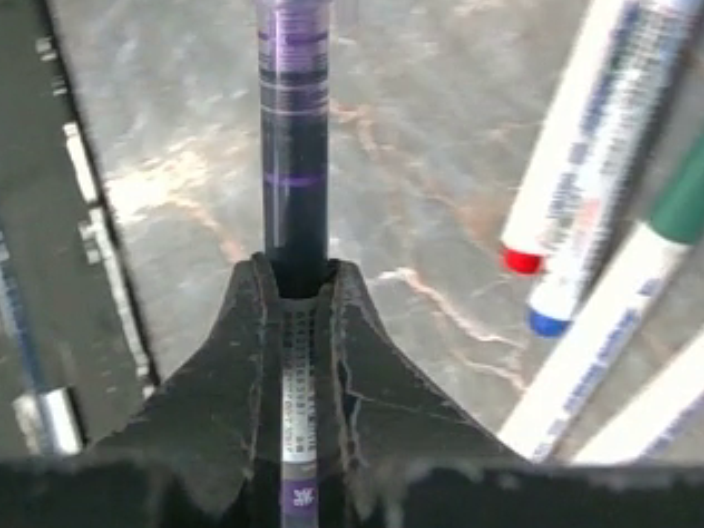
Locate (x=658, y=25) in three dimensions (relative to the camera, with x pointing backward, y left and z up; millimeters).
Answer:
(-218, -70, 54)

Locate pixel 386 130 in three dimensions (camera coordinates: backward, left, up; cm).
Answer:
(-27.4, -1.0, 3.8)

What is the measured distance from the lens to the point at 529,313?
25.7cm

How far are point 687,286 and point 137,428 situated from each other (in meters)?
0.180

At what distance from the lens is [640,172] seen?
23.6cm

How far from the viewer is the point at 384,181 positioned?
27.7 cm

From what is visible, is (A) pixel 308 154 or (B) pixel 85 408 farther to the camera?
(B) pixel 85 408

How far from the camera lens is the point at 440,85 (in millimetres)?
262

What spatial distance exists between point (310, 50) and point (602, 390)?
155 mm

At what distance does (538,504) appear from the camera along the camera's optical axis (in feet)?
0.114

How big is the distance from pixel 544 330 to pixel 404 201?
0.180ft

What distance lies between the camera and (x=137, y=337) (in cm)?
34.4

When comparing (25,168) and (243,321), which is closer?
(243,321)

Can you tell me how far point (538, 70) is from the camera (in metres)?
0.246

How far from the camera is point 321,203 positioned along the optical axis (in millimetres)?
138

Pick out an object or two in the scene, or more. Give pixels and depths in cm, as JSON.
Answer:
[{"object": "purple pen", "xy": [295, 81], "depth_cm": 12.8}]

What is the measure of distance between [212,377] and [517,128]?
0.171 m

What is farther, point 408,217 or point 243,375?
point 408,217
